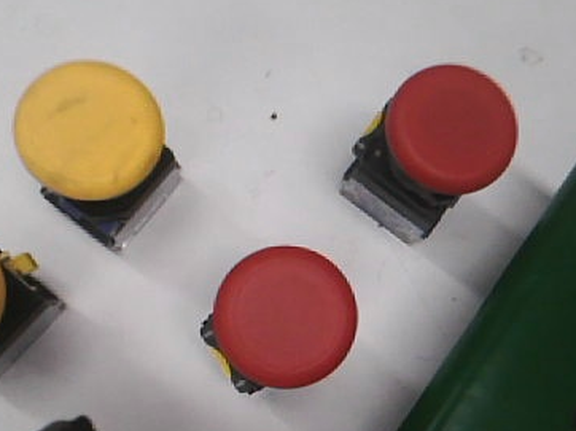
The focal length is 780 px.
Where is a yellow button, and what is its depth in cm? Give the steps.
Location: (88, 128)
Opposite edges: (15, 130), (164, 130)
Size in the image = 164 - 15 = 149 px
Real size ≈ 3.7 cm
Depth = focal length × real size / size in the image = 780 × 3.7 / 149 = 19.4 cm
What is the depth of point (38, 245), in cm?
27.0
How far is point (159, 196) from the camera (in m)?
0.27
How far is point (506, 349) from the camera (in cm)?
22.1
